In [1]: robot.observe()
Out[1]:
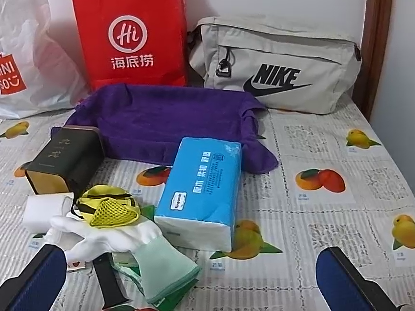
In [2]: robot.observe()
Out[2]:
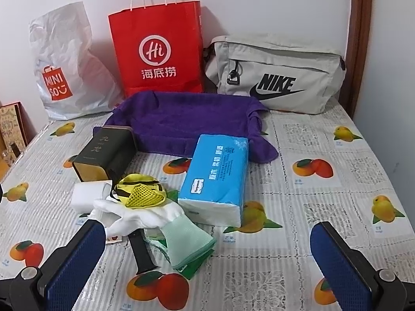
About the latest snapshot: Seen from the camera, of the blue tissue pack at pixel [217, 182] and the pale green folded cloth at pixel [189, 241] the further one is the blue tissue pack.
